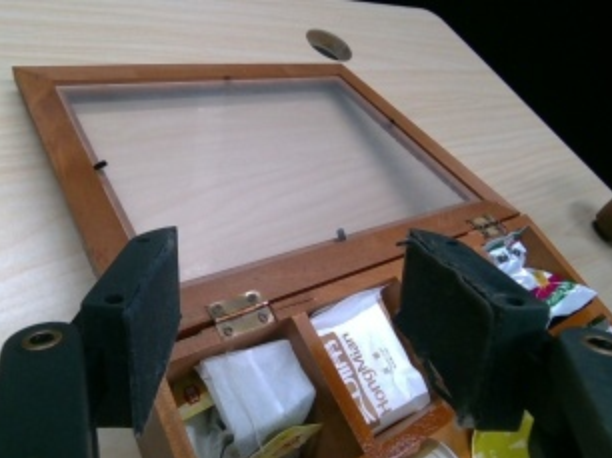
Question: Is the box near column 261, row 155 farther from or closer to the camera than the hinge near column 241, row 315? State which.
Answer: farther

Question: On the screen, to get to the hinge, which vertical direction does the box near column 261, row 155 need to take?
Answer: down

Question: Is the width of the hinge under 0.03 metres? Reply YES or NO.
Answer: YES.

